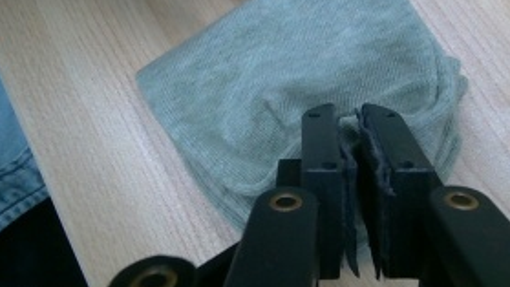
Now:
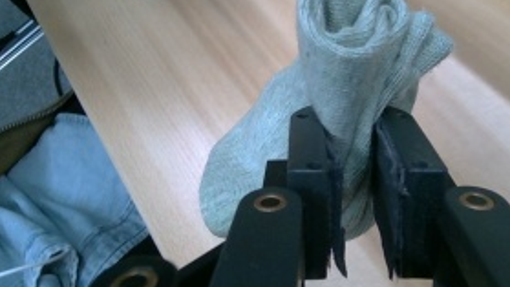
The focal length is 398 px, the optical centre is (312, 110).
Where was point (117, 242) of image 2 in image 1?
[2, 202]
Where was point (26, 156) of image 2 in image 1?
out of view
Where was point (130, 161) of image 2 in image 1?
[35, 81]
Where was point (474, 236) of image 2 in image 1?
on the gripper
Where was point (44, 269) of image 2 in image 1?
out of view
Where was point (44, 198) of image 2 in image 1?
out of view
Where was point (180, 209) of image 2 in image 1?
[109, 166]
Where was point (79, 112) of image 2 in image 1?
out of view
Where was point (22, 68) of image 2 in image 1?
out of view
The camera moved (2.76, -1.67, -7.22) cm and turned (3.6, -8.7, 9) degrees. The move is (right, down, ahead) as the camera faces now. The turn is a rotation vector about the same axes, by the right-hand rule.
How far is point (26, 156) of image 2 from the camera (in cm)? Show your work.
In image 1: out of view, so can't triangulate
Depth ~ 31.4 cm
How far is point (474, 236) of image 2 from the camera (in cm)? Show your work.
In image 1: it moves with the camera, so can't triangulate
Depth ~ 5.8 cm
